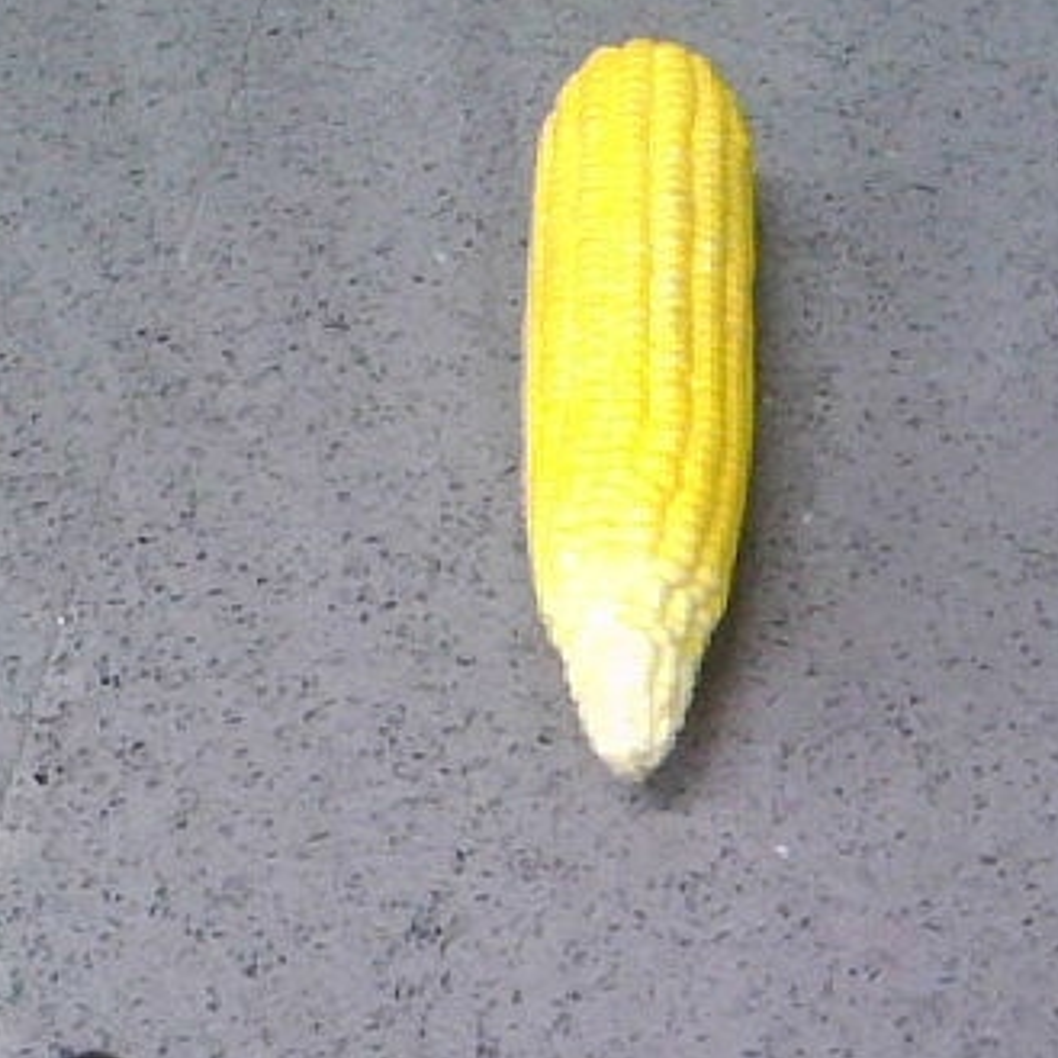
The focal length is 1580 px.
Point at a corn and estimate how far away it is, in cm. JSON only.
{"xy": [641, 226], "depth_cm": 32.7}
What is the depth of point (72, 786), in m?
0.304
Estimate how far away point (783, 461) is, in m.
0.352
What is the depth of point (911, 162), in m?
0.412
